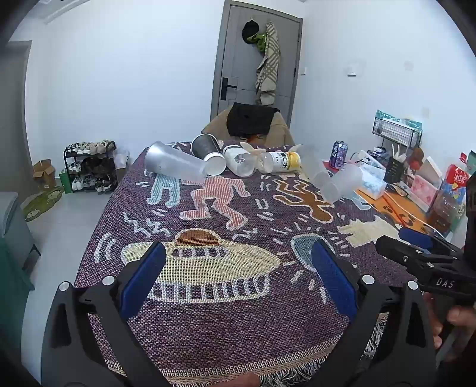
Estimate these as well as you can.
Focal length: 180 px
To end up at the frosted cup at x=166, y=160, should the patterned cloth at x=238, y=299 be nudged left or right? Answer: left
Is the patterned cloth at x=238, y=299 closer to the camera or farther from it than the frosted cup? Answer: closer
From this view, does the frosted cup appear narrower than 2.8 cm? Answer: No.
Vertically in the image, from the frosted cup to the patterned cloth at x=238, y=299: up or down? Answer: down
